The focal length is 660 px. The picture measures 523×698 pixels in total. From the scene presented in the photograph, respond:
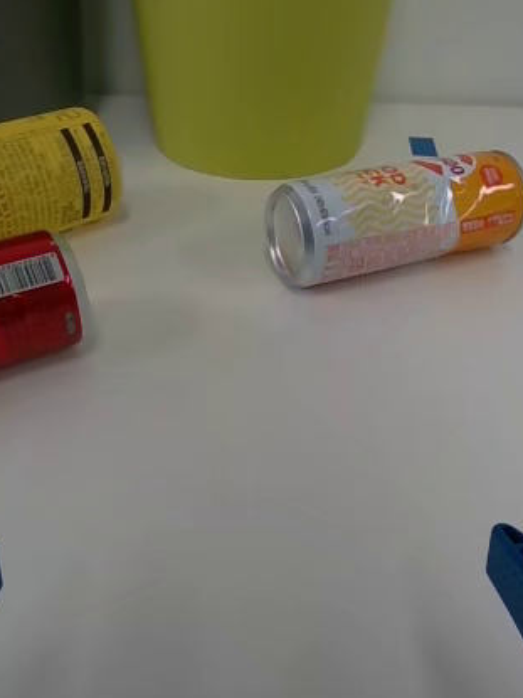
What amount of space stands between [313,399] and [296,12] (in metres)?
0.238

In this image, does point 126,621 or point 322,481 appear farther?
point 322,481

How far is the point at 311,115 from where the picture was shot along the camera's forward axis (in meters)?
0.432

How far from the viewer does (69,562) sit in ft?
0.701

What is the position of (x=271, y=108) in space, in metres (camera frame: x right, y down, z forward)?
(0.006, -0.152, 0.420)

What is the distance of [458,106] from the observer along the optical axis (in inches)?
23.02

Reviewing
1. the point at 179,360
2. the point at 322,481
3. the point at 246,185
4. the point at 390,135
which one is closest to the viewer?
the point at 322,481

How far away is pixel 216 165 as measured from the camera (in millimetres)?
452

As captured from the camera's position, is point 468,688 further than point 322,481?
No

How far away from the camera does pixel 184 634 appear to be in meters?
0.196

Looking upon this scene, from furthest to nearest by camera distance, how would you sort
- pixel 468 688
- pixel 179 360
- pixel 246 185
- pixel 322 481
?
pixel 246 185 > pixel 179 360 > pixel 322 481 > pixel 468 688

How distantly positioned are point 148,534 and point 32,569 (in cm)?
3.9

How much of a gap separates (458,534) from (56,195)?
0.857 feet

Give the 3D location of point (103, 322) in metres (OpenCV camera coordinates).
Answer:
(-0.077, -0.013, 0.319)

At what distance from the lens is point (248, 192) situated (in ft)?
1.431

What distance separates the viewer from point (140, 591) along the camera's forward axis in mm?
206

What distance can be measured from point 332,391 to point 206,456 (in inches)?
2.54

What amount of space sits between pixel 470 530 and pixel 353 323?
0.407 feet

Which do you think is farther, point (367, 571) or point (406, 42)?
point (406, 42)

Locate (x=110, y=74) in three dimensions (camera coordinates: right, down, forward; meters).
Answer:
(-0.129, -0.233, 0.560)

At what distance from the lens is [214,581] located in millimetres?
210

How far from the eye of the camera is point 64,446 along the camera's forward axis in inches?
10.01

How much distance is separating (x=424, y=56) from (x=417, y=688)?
523mm
